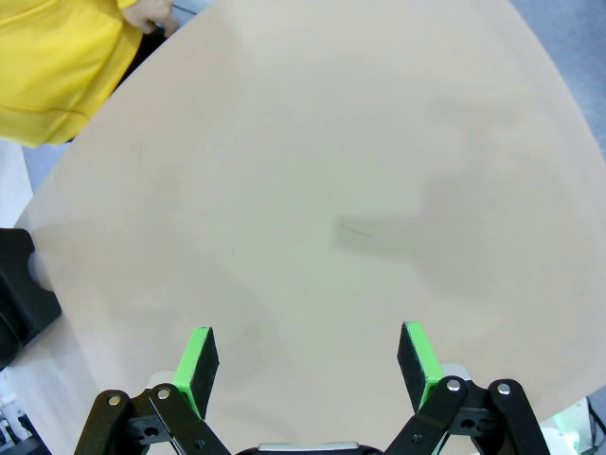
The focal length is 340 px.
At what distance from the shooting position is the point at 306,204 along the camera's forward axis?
0.322m

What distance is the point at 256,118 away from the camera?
325 millimetres

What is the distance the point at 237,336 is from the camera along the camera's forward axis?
36.4 centimetres

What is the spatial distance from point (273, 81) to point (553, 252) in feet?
1.040

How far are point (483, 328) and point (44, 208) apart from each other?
24.58 inches

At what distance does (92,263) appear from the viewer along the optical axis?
41.8 centimetres

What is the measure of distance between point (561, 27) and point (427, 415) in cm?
151.8

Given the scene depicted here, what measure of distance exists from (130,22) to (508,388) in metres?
0.656

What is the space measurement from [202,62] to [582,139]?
1.312 feet

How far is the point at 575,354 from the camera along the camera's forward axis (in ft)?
0.856

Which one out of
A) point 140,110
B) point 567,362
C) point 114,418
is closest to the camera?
point 114,418

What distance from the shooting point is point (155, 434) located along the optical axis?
0.086 m

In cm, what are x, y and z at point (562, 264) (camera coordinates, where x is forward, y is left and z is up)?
(25.9, -24.6, -2.9)

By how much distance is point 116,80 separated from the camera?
0.536m

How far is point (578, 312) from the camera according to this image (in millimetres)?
257

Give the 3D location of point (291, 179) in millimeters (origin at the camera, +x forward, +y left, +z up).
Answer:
(324, 11, 52)

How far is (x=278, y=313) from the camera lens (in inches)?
13.59

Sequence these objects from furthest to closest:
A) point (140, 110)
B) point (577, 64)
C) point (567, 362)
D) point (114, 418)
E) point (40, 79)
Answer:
point (577, 64), point (40, 79), point (140, 110), point (567, 362), point (114, 418)

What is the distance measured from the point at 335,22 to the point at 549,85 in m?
0.216

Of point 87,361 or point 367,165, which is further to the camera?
point 87,361

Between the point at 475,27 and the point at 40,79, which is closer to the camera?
the point at 475,27

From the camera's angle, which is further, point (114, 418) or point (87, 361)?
point (87, 361)

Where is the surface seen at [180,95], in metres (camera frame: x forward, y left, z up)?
(0.346, 0.137, 0.156)
